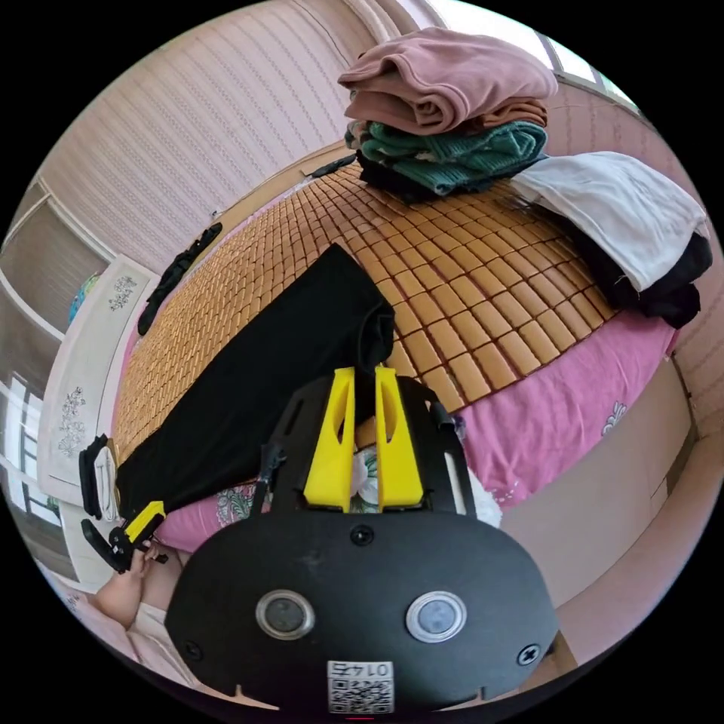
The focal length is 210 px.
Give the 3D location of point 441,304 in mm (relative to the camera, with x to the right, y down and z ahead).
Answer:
(69, -57, 173)

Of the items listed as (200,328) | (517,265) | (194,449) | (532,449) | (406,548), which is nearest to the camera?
(406,548)

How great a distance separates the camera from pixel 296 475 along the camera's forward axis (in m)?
0.06

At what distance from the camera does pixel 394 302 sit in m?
0.19

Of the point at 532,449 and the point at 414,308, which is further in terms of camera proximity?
the point at 414,308

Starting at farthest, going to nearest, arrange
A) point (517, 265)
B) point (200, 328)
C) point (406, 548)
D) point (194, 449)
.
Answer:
point (200, 328)
point (194, 449)
point (517, 265)
point (406, 548)

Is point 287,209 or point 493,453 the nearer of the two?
point 493,453

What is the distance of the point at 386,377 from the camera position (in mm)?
107

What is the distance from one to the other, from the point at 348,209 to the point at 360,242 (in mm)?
132

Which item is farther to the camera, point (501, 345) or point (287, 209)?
point (287, 209)

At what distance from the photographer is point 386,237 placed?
0.24 metres

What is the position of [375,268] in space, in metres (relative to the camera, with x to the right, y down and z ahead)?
(0.014, -0.111, 0.218)

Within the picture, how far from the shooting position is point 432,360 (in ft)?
0.52

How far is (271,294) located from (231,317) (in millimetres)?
91

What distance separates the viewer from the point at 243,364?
0.23 meters

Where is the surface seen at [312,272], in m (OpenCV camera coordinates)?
(-0.064, -0.122, 0.248)

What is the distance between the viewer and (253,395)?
0.21 m

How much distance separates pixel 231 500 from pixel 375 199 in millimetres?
482

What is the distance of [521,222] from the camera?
17.0 centimetres

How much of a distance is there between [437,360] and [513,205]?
0.842 feet

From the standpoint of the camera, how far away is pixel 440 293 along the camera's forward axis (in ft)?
0.58

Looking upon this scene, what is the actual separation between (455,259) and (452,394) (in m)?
0.14

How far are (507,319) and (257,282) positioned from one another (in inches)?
14.23
